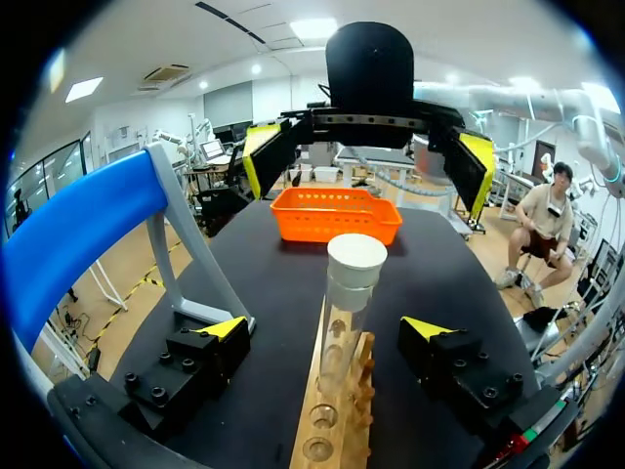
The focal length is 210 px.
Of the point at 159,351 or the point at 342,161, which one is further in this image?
the point at 342,161

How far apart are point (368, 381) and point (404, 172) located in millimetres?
1785

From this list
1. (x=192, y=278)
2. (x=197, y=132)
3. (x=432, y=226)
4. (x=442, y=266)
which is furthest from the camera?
(x=197, y=132)

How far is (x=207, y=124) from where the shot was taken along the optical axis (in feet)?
8.257

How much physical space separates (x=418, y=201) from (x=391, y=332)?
302.2cm

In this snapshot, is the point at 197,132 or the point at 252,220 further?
the point at 197,132

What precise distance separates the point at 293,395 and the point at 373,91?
0.314 metres

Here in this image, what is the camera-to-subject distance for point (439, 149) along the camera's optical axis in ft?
0.448

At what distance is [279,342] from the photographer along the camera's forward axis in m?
0.265

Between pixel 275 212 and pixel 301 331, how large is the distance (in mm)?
263

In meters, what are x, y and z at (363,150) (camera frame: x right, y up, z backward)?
(0.448, 1.006, -2.043)

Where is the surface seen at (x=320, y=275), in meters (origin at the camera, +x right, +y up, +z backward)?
(-0.003, -0.058, -0.391)

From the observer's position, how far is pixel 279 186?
3473 mm

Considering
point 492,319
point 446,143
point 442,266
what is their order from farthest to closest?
point 442,266 → point 492,319 → point 446,143

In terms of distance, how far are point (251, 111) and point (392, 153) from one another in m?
4.475

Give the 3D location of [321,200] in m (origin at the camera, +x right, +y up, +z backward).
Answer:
(-0.001, 0.120, -0.564)

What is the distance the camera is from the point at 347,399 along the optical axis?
18.2 cm

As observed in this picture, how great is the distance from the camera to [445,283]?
14.11 inches

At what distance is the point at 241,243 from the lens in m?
0.480

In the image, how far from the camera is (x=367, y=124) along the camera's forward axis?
0.140m

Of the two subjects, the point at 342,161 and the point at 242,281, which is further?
the point at 342,161

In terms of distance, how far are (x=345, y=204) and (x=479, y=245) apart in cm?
218.6

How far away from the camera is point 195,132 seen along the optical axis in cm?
225.7
